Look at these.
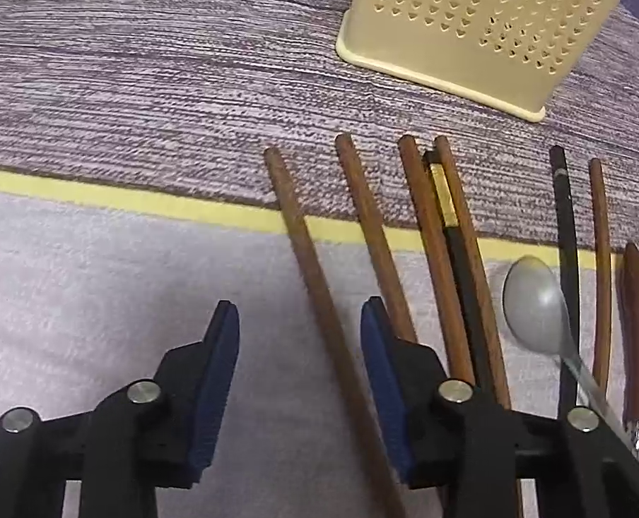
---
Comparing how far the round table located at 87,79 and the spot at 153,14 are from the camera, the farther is the spot at 153,14.
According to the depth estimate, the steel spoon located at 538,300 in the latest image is 0.170 m from the camera.
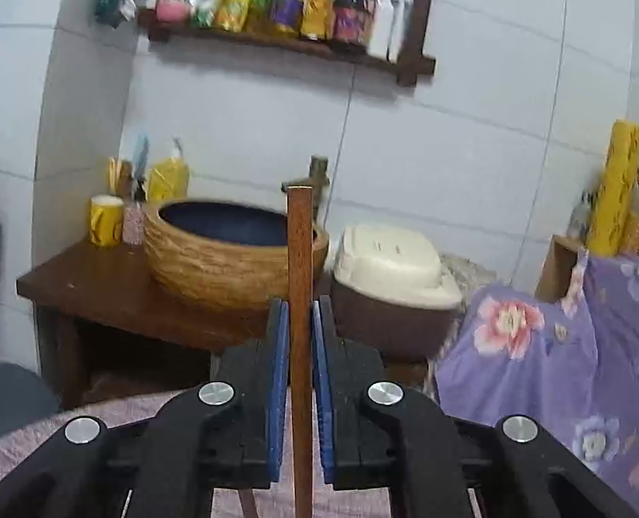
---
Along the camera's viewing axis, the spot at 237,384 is 0.088 m out.
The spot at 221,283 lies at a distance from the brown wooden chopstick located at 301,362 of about 0.640 m.
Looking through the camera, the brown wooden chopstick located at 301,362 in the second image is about 0.118 m away.
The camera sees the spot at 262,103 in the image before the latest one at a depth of 0.193 m.
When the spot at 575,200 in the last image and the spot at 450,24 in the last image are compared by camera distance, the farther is the spot at 575,200 in the last image.
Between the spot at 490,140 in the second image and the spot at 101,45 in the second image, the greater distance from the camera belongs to the spot at 490,140 in the second image.
